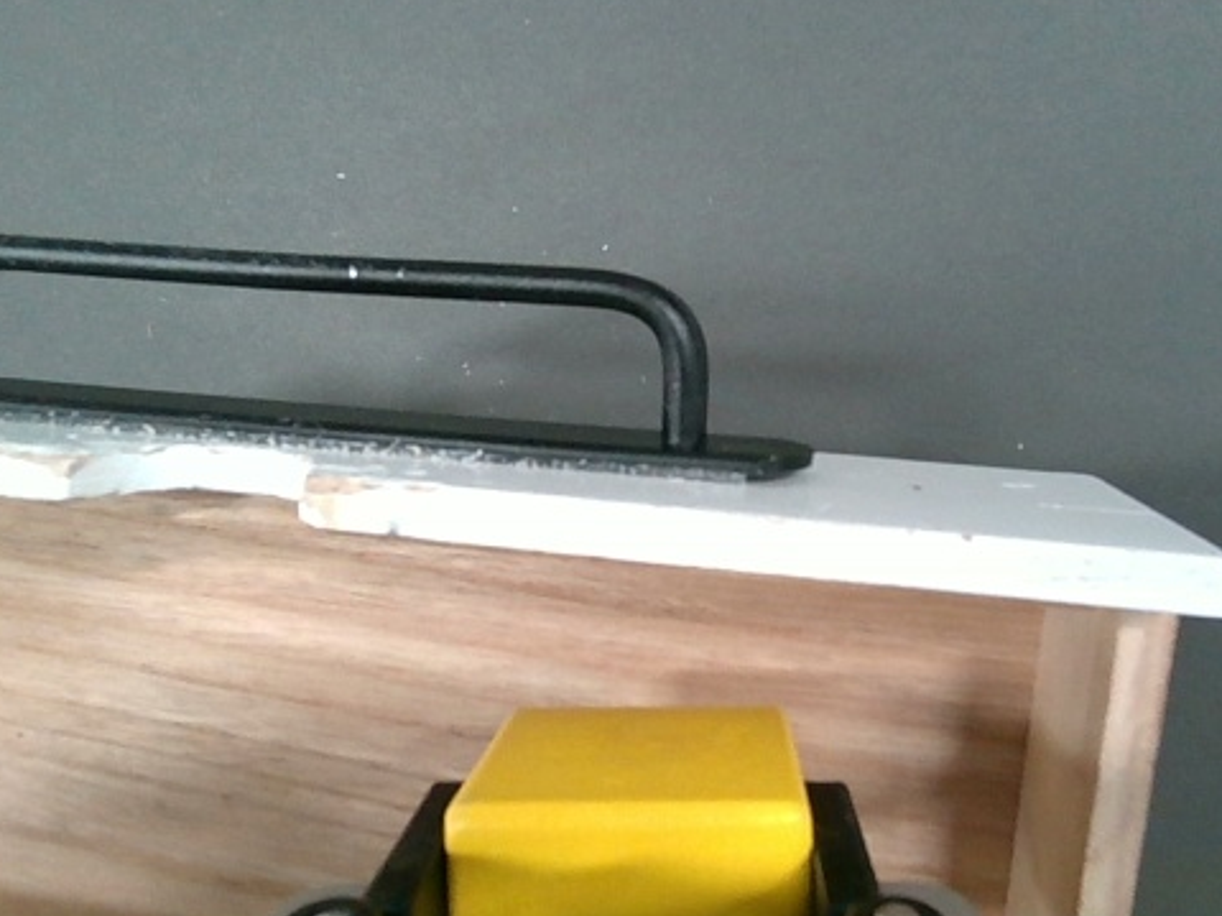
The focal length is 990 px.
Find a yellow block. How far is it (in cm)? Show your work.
Position in the image: (628, 840)
Opposite edges: (452, 908), (809, 908)
Apparent size = 809 − 452 = 357 px
Physical size ≈ 4.7 cm
Depth = focal length × physical size ÷ apparent size = 990 × 4.7 ÷ 357 = 13.0 cm
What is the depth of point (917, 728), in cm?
21.7
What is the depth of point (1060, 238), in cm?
30.4
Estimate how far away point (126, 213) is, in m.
0.336
